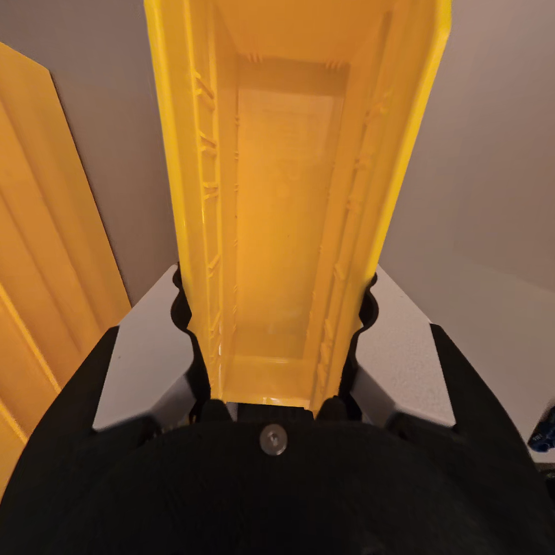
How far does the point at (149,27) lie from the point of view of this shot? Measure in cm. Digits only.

8.3

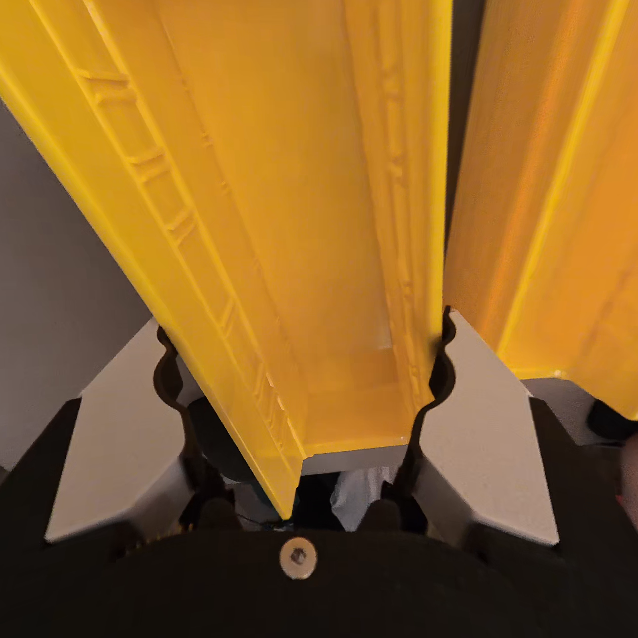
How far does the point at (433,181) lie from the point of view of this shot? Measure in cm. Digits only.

9.8

